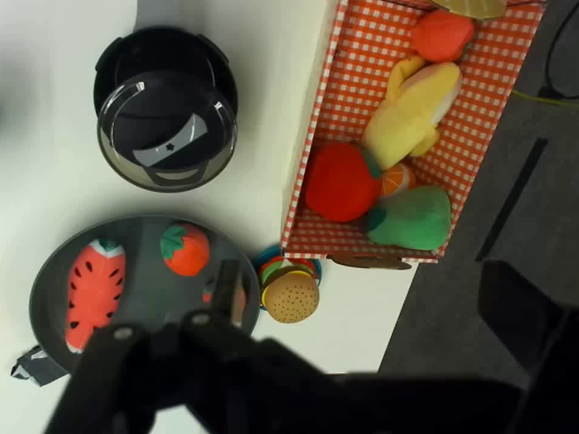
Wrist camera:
Q1. Estimate the real-world distance between point (404, 355) and point (210, 226). No need to be exact.
A1. Roughly 174 cm.

Q2. Point (441, 252) and point (29, 212): distance? No need to be exact.
A2. Roughly 43 cm.

Q3. Please report the distance between the lens and point (515, 166). No need to be exact.
A3. Roughly 166 cm.

Q4. closer one? point (404, 355) / point (210, 226)
A4. Point (210, 226).

Q5. distance from camera to point (94, 337)? No need to be exact.
A5. Roughly 11 cm.

Q6. Give me the range from the camera to point (547, 273). No need to be exact.
A6. Roughly 198 cm.

Q7. Point (441, 252) closer than 90 cm to the lens? Yes or no?
A7. Yes.

